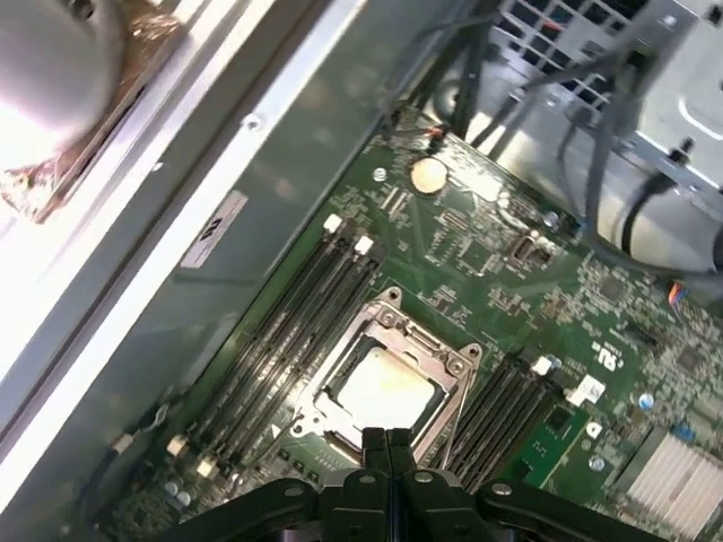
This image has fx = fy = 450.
Input: What depth does the camera see the green circuit board at pixel column 497, row 265 at? Roughly is fine.
Output: Roughly 255 mm from the viewpoint.
Input: Between point column 699, row 46 and the cpu cover at pixel column 429, row 337, which is at greater depth?
Output: the cpu cover at pixel column 429, row 337
Input: How far away does point column 28, row 239 sit from the point where this was shot? Roughly is fine.
Output: Looks like 286 mm.
Input: Would point column 55, row 399 be farther from the viewpoint than point column 529, row 49? Yes or no?
Output: no
Input: I'd like the distance from the camera to point column 446, row 505. Roughly is fine.
Output: It's roughly 99 mm from the lens.
Input: What is the distance between the cpu cover at pixel column 429, row 337 and the green circuit board at pixel column 497, row 265, measured point to point? Roughly is fine.
Output: Looks like 56 mm.
Input: Find the depth of point column 659, row 491. Roughly is fine.
Output: Its depth is about 240 mm.
Input: So how far away from us is point column 322, row 443 in this picture? Roughly is fine.
Output: Around 253 mm.
